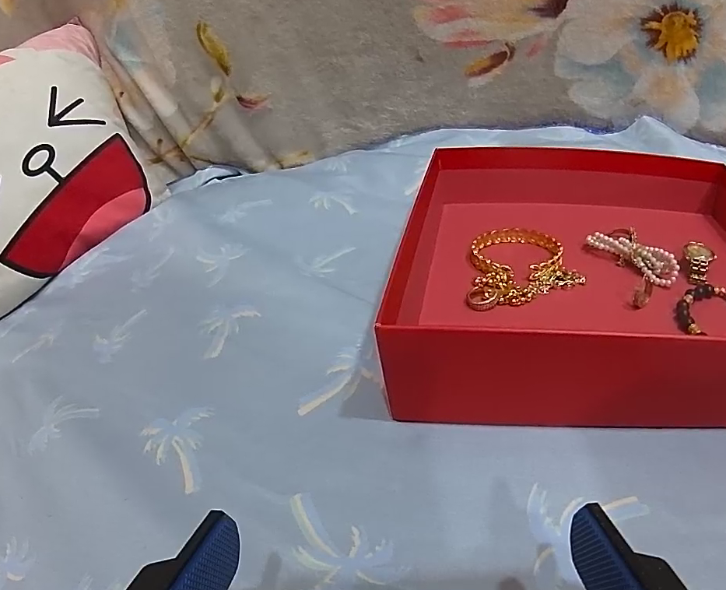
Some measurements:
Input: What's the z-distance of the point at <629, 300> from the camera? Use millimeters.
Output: Maybe 243 mm.
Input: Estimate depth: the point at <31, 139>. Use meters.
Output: 0.386 m or so.
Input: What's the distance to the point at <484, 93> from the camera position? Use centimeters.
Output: The point at <484, 93> sits about 46.7 cm away.
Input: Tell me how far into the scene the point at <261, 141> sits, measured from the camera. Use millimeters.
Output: Looks like 543 mm.
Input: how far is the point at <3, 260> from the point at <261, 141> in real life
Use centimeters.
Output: 31.6 cm
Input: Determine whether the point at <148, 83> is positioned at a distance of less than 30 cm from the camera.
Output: no
